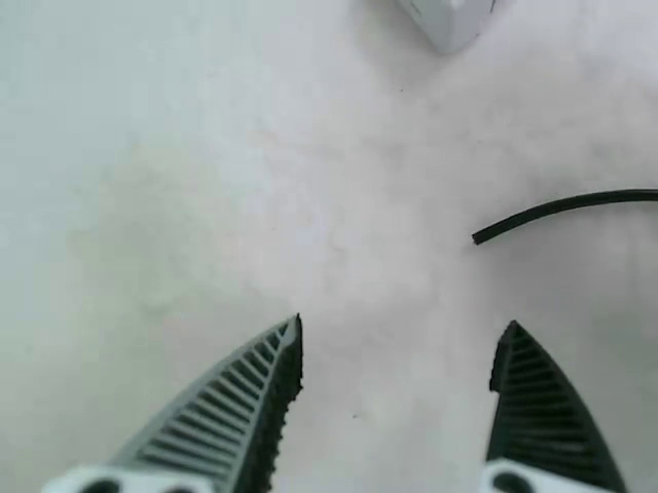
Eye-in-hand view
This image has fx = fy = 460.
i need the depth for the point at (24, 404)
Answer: It's roughly 19.3cm from the lens.
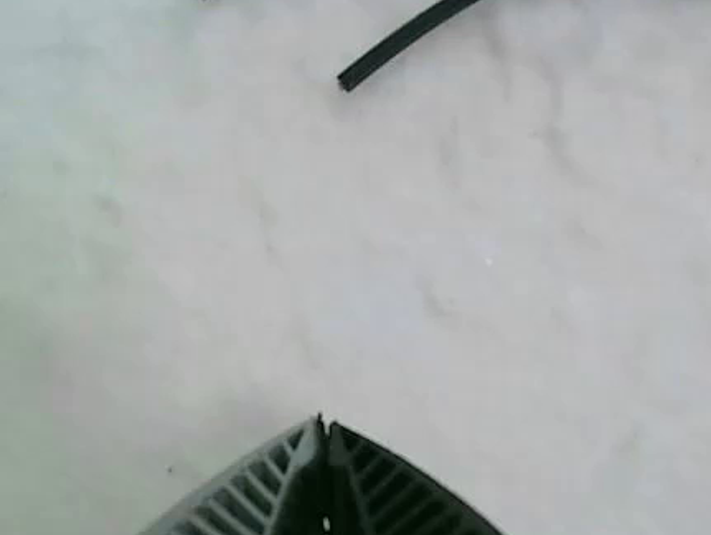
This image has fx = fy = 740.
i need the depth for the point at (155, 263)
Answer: It's roughly 16.0cm from the lens.
